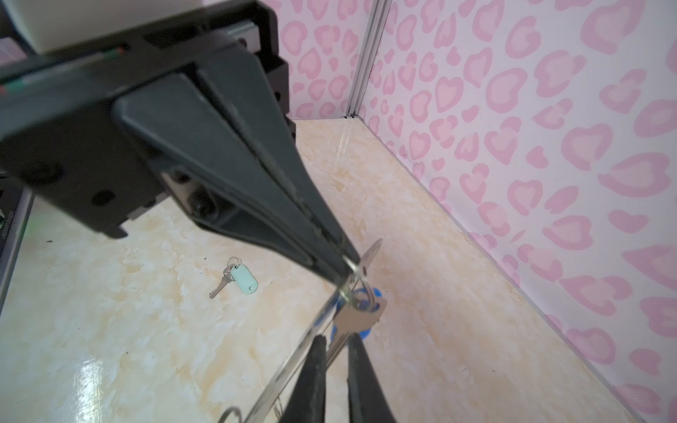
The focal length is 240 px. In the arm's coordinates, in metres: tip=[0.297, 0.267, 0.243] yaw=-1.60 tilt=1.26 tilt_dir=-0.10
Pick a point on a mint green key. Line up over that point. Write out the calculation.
Mint green key: at (241, 274)
Going straight down, the gripper lands at: (289, 422)
Gap right in the image ~ -0.095 m
Gap up in the image ~ 0.156 m
Image right, in the arm's axes = (cos(yaw), sin(yaw)) = (cos(-1.60), sin(-1.60)) = (-0.029, -1.000)
Image up, in the arm's axes = (-sin(yaw), cos(yaw)) = (1.000, -0.029)
Move = gap right * image right + gap up * image up = -0.095 * (-0.029, -1.000) + 0.156 * (1.000, -0.029) = (0.159, 0.090) m
Target = tip + move = (0.297, 0.267) + (0.159, 0.090) = (0.456, 0.357) m
Distance to move = sqrt(0.159**2 + 0.090**2) = 0.183 m
Lined up before moving (within 0.02 m)? 0.183 >= 0.02, so no
